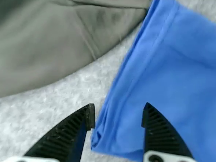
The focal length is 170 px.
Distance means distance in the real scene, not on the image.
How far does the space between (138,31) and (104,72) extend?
0.159ft

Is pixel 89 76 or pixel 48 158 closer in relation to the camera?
pixel 48 158

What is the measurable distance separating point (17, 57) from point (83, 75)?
2.38 inches

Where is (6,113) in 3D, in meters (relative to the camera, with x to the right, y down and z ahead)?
(-0.101, 0.033, 0.162)

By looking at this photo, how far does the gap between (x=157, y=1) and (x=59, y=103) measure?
13.1 centimetres

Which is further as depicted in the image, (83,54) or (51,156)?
(83,54)

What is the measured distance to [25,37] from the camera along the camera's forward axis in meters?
0.143

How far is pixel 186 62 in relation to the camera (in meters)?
0.166

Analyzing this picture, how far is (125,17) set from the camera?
0.489ft

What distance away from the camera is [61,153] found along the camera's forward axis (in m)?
0.080

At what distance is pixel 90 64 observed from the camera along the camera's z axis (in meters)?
0.160

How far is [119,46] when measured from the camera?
15.7cm

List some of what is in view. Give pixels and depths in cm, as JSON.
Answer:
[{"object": "crumpled olive-grey fabric shirt", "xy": [43, 36], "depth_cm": 14.5}]

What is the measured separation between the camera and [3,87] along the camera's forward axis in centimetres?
15.4

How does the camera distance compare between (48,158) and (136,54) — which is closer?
(48,158)

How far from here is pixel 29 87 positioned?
157mm

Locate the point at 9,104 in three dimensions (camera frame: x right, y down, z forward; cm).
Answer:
(-9.6, 2.3, 16.0)

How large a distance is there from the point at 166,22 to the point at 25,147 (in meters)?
0.187
